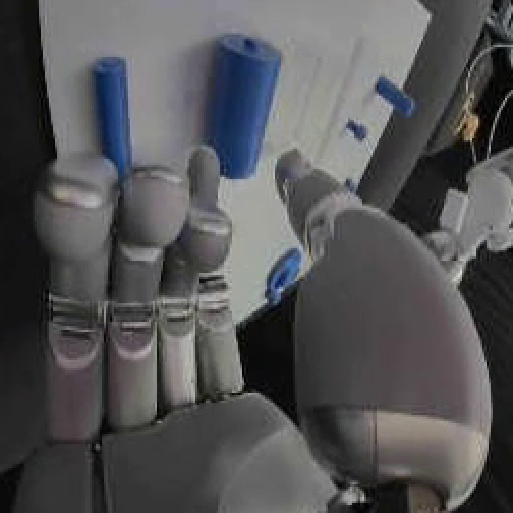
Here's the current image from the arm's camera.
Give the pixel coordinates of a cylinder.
(241, 104)
